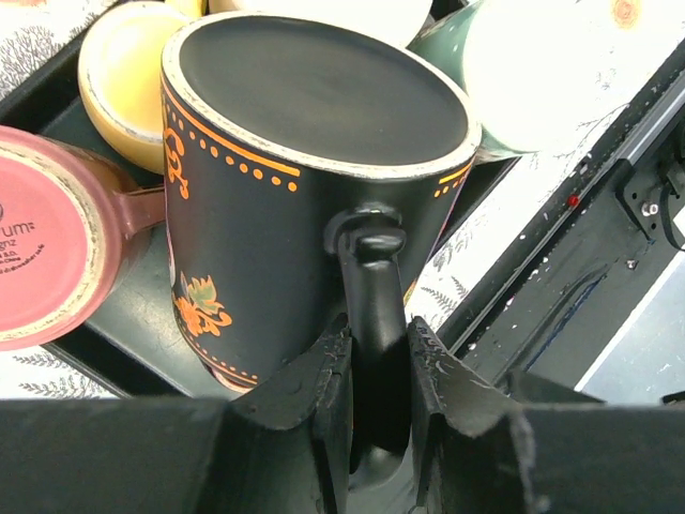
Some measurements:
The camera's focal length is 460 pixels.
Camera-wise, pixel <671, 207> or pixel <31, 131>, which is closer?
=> Pixel <31, 131>
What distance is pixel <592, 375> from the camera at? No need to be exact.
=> 17 inches
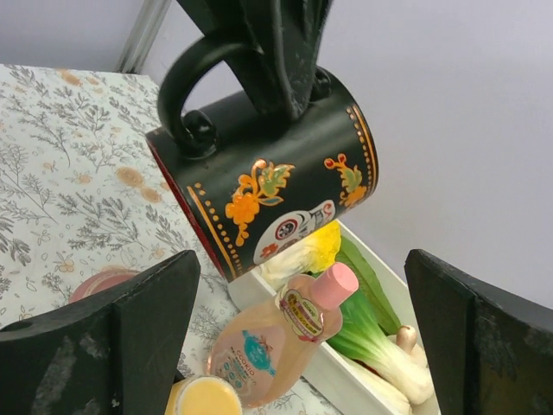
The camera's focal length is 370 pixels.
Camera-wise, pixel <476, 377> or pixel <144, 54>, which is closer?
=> Pixel <476, 377>
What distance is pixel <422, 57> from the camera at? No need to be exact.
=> 22 inches
